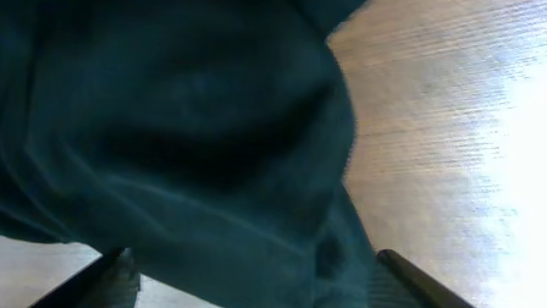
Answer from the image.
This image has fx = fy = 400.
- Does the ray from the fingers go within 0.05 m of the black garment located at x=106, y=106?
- No.
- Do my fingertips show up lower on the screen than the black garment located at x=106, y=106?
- Yes.
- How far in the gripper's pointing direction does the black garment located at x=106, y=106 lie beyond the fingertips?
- The black garment located at x=106, y=106 is 0.093 m ahead.
